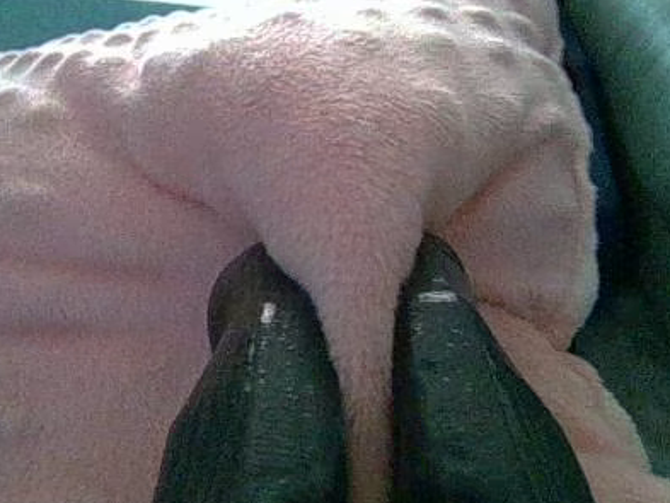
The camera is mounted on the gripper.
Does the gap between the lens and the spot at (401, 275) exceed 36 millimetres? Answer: yes
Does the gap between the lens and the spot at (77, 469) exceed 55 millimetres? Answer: yes
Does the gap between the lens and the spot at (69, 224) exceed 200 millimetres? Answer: no
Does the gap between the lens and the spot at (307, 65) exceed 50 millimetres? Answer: yes
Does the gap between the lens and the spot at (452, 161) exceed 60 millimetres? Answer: yes
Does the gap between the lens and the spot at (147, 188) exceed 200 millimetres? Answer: no
